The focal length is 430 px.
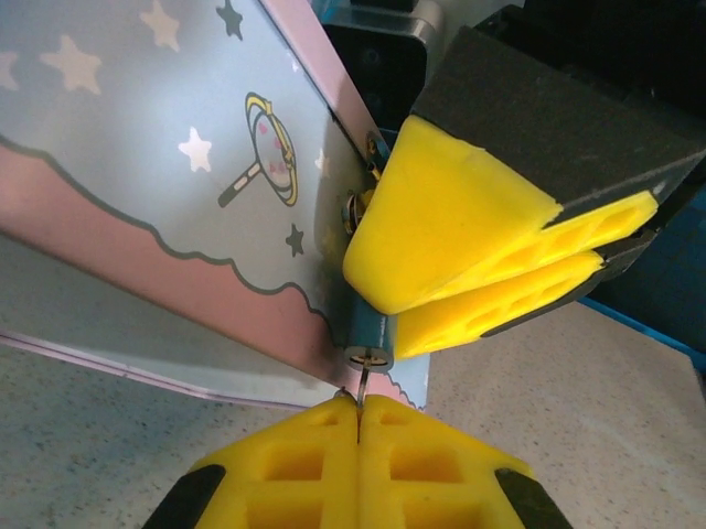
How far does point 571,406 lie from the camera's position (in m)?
0.39

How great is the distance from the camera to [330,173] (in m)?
0.10

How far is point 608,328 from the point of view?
1.826 feet

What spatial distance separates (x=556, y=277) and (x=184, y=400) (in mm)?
244

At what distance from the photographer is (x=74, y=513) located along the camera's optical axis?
0.656 feet

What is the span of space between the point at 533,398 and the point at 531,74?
35.1cm

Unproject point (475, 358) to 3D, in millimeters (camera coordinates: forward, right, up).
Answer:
(409, 118, -91)

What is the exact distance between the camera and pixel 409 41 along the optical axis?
140mm

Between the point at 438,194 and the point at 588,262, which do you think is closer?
the point at 438,194

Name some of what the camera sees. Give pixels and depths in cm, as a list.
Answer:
- cartoon-printed tin (164, 165): 6.2 cm
- padlock (367, 328): 8.8 cm
- key (360, 392): 9.0 cm

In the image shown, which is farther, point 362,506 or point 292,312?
point 292,312

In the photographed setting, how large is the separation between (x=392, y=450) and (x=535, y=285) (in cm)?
5.7

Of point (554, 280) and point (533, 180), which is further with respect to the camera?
point (554, 280)

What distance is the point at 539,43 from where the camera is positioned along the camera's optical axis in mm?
109

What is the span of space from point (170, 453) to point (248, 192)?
0.22 metres

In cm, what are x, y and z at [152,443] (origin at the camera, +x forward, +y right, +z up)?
(24.1, -11.3, -10.2)

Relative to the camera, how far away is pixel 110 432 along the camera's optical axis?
24.0cm

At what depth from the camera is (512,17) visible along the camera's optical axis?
11.1 centimetres
